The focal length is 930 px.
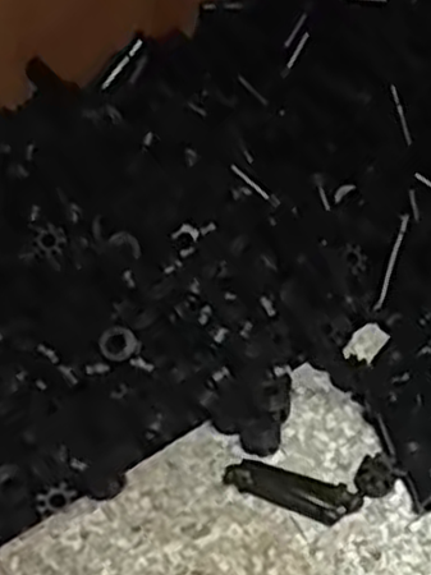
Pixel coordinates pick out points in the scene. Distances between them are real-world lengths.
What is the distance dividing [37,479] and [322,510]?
139 mm

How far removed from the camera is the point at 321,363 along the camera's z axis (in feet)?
1.667

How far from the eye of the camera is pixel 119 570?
423mm

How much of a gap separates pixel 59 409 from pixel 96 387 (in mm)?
21

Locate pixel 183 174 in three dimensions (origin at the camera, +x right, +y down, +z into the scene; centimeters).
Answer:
(-1.8, -6.6, 55.1)

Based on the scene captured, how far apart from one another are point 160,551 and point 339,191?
252 mm

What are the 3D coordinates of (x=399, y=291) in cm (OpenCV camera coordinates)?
(10.6, 0.3, 52.8)

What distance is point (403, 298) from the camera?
52.4 cm

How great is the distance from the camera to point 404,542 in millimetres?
423

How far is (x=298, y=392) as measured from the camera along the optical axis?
49.7 centimetres

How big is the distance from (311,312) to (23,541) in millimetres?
188

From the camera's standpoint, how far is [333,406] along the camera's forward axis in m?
0.488

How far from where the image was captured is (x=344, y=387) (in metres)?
0.500

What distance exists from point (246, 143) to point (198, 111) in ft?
0.132

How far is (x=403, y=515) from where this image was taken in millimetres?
435

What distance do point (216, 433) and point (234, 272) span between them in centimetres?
9.4

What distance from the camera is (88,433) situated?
481mm

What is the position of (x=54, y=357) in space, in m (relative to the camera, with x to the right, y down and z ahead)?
(-0.084, 0.037, 0.510)
